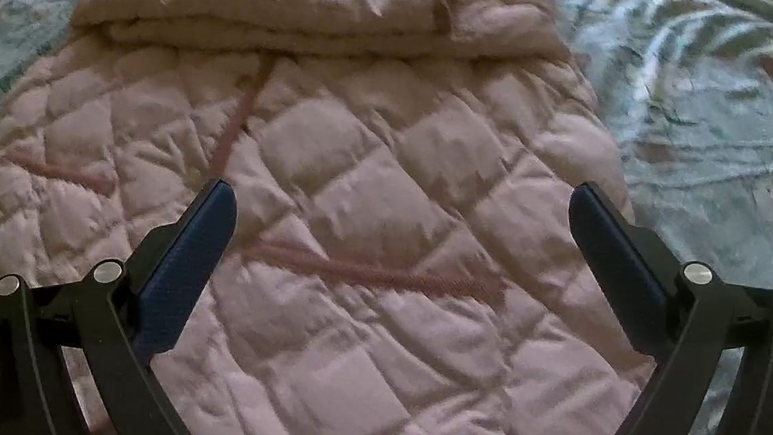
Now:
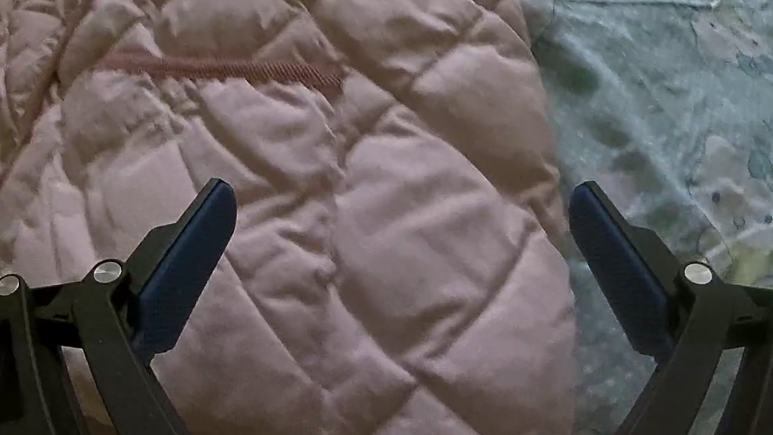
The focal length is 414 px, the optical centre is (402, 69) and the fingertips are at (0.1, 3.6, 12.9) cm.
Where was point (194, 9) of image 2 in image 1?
[357, 213]
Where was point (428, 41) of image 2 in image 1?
[571, 257]
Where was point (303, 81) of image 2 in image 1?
[473, 295]
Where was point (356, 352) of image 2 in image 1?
out of view
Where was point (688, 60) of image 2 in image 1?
[747, 230]
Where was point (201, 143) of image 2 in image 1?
[391, 351]
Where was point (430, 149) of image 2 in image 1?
[575, 349]
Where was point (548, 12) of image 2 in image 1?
[649, 207]
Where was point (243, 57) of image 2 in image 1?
[410, 264]
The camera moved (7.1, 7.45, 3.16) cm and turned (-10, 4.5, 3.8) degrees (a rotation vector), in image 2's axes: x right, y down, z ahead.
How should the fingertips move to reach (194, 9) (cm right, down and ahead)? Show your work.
Same point in image 1: (357, 213)
Lens distortion: too large to triangulate
Depth ≈ 20.2 cm
Right of the camera ≈ -11.3 cm
Down from the camera ≈ -3.2 cm
Offset = (right, down, depth) - fingertips = (-11.3, -3.2, 20.2) - (0.1, 3.6, 12.9) = (-11.4, -6.8, 7.3) cm
If I closed now, would that point be between the fingertips? no
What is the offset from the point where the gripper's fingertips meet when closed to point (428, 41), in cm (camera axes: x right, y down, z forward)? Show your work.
Same point in image 1: (571, 257)
Lens distortion: too large to triangulate
Depth ≈ 19.0 cm
Right of the camera = (x - centre x) * depth / focal length = (428 - 402) * 19.0 / 414 = 1.2 cm
Down from the camera = (y - centre y) * depth / focal length = (41 - 69) * 19.0 / 414 = -1.3 cm
Offset = (right, down, depth) - fingertips = (1.2, -1.3, 19.0) - (0.1, 3.6, 12.9) = (1.1, -4.9, 6.1) cm
If I closed now, would that point be between the fingertips? no
